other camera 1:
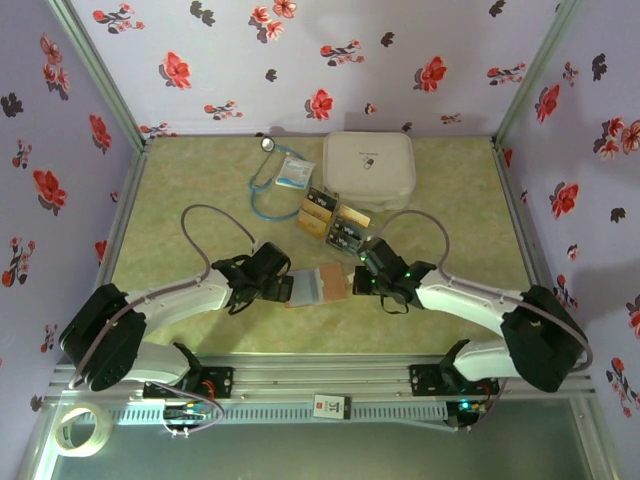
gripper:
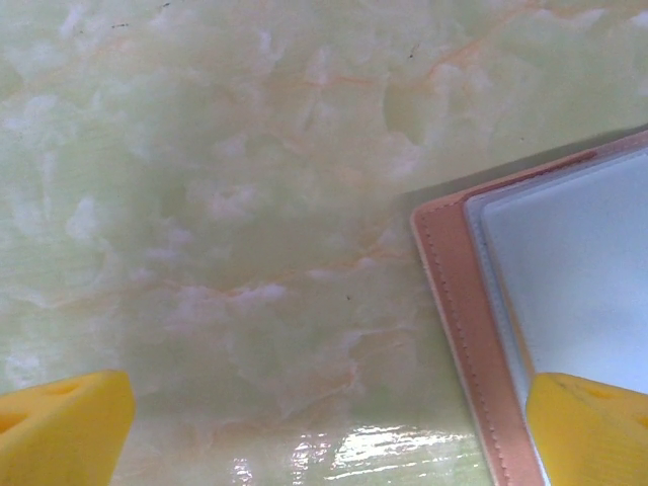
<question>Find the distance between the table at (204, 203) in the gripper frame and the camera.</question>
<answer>13.0 centimeters</answer>
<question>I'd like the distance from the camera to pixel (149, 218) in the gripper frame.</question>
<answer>13.1 centimeters</answer>
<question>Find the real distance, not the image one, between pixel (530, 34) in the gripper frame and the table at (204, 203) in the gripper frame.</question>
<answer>11.8 centimeters</answer>
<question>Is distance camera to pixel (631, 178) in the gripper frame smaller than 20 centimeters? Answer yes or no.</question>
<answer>Yes</answer>
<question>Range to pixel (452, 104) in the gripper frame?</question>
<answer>12.7 centimeters</answer>
